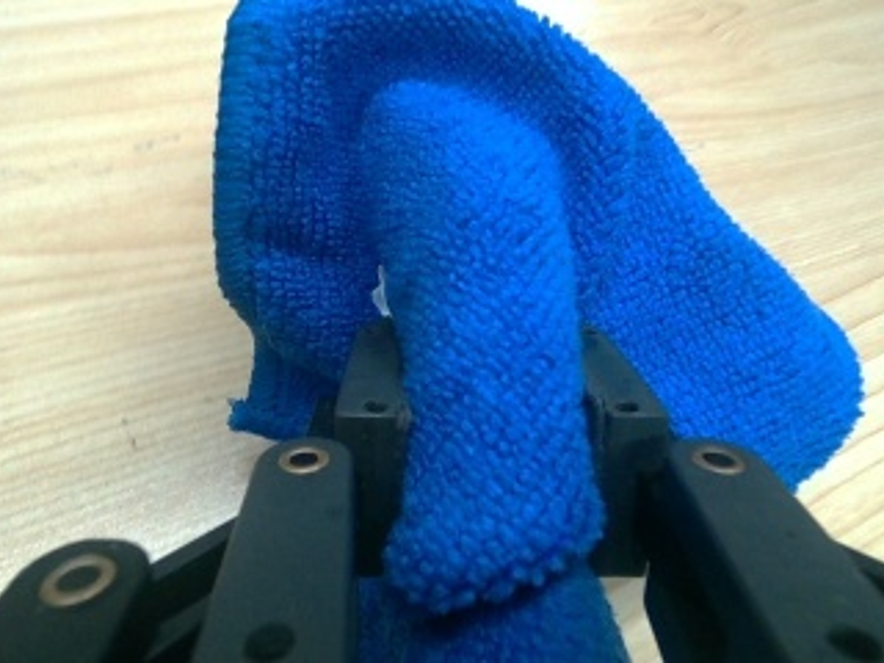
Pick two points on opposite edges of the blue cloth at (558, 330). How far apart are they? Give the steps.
Real size ≈ 10.7 cm
Edge pixels: (252, 330), (838, 330)
Size in pixels = 838 - 252 = 586 px
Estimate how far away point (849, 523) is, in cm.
14.9
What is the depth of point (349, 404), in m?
0.08
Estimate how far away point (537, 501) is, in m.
0.07
